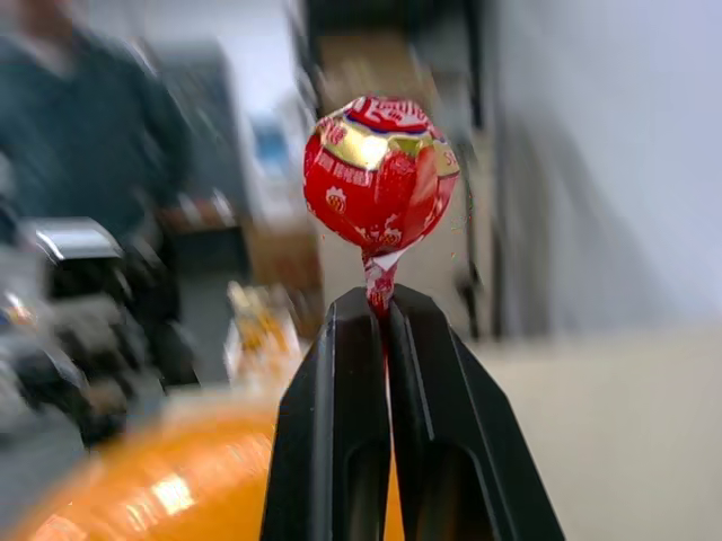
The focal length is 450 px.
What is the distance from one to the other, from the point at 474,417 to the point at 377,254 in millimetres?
35

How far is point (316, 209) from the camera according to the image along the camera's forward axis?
85mm

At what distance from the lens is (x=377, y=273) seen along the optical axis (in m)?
0.09

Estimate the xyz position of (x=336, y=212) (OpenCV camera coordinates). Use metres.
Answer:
(-0.003, -0.010, 0.082)

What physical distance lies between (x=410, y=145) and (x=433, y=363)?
0.04 meters

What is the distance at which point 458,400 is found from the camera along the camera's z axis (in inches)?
2.52

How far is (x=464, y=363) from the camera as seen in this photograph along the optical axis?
0.07m

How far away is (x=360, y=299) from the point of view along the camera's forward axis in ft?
0.30

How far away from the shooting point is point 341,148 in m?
0.08

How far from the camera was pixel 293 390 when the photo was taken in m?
0.07

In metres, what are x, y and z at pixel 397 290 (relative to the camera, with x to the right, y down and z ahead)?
(0.009, 0.004, 0.092)

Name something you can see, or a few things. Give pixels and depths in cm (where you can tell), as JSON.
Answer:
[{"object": "red-wrapped lollipop", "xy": [380, 169], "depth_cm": 7.7}, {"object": "blurred person", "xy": [69, 113]}]

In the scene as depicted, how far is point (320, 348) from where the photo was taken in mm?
75
